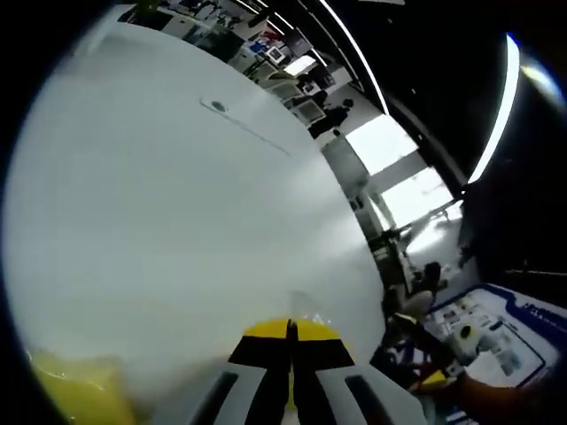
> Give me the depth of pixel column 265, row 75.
204.3 centimeters
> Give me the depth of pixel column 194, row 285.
14.5 centimeters
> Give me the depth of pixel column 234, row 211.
23.0 centimeters
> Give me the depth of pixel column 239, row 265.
19.8 centimeters
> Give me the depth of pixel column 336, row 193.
72.3 centimeters
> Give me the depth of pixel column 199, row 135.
23.6 centimeters
